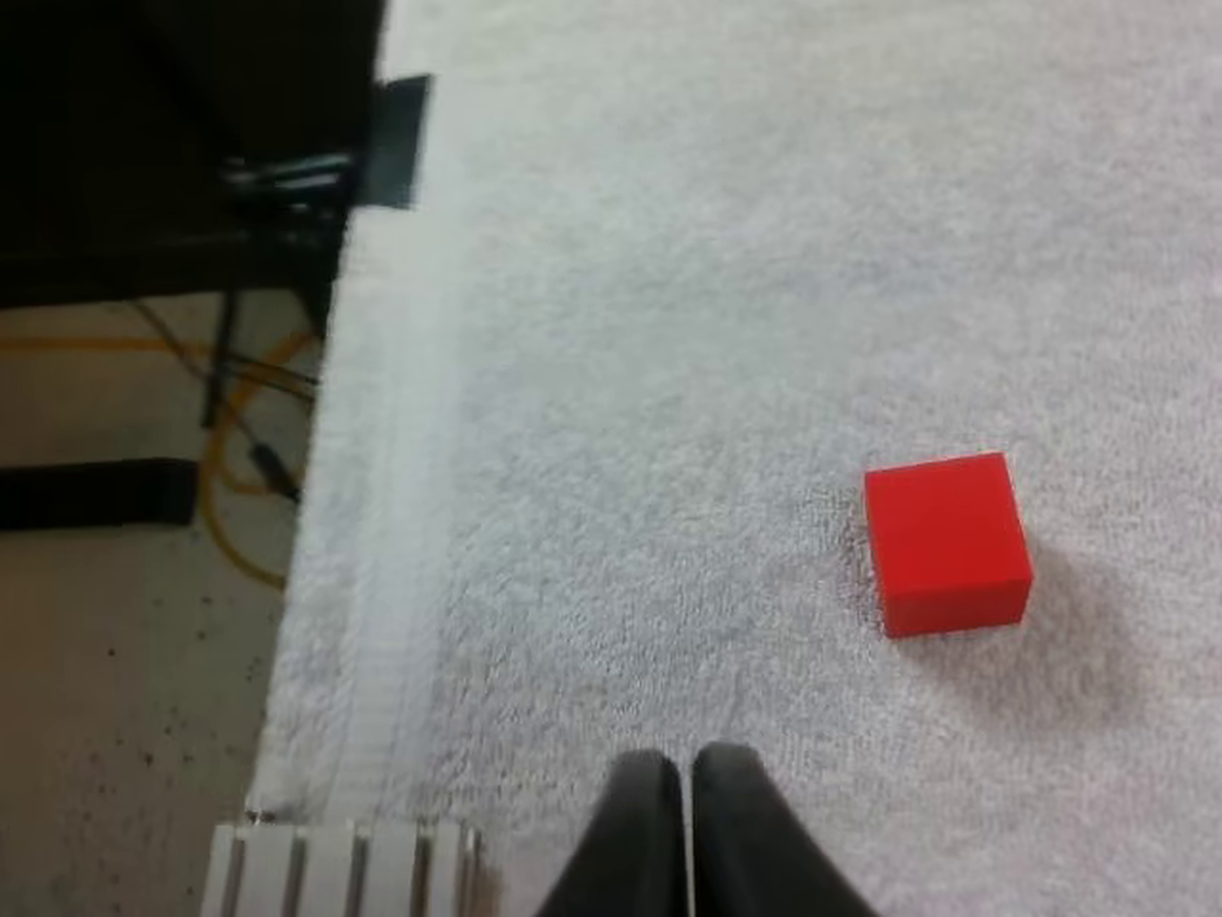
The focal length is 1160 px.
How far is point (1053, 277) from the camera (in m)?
0.38
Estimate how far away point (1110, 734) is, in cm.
31.6
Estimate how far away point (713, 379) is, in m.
0.39
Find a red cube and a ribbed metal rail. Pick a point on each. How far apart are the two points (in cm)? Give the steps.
Red cube: pixel (948, 545), depth ≈ 30.9 cm
Ribbed metal rail: pixel (344, 864), depth ≈ 32.9 cm
Difference across the image ≈ 18.8 cm
Depth difference = 32.9 - 30.9 = 2.0 cm
Straight-line distance = sqrt(difference across the image^2 + depth difference^2) = sqrt(18.8^2 + 2.0^2) = 18.9 cm
